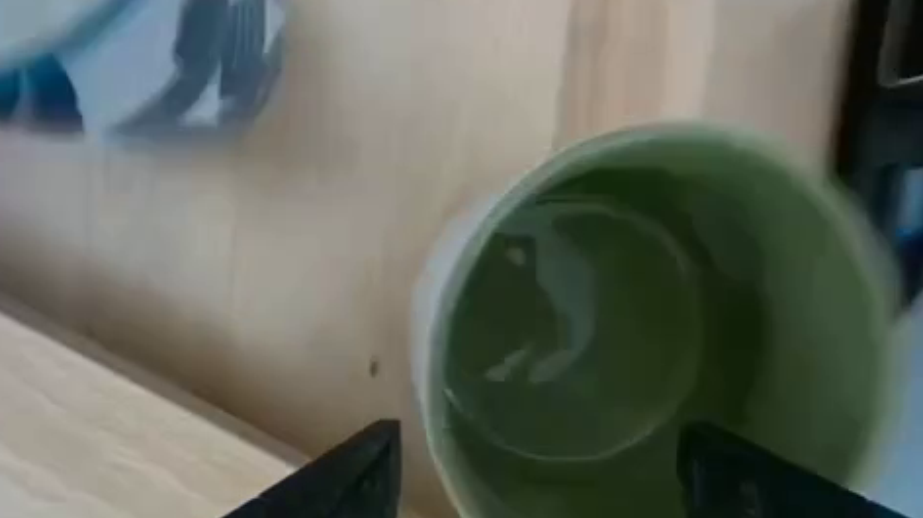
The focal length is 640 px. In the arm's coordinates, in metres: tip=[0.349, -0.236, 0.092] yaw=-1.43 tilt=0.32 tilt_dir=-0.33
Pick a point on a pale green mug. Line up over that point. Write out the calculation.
Pale green mug: at (601, 366)
Spot straight below the gripper: (467, 373)
Offset right in the image ≈ 0.044 m
Offset up in the image ≈ 0.001 m
Image right, in the arm's axes = (cos(yaw), sin(yaw)) = (cos(-1.43), sin(-1.43)) = (0.140, -0.990)
Image up, in the arm's axes = (-sin(yaw), cos(yaw)) = (0.990, 0.140)
Move = offset right × image right + offset up × image up = 0.044 × (0.140, -0.990) + 0.001 × (0.990, 0.140) = (0.007, -0.043) m
Target = tip + move = (0.349, -0.236) + (0.007, -0.043) = (0.356, -0.279) m
Distance to move = √(0.007² + (-0.043)²) = 0.044 m
Lined up already (within 0.02 m)? 0.044 ≥ 0.02, so no
